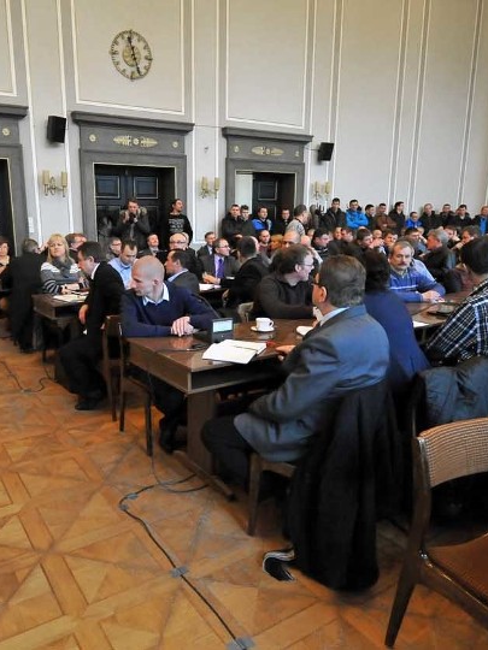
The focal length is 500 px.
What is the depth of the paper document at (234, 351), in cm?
250.8
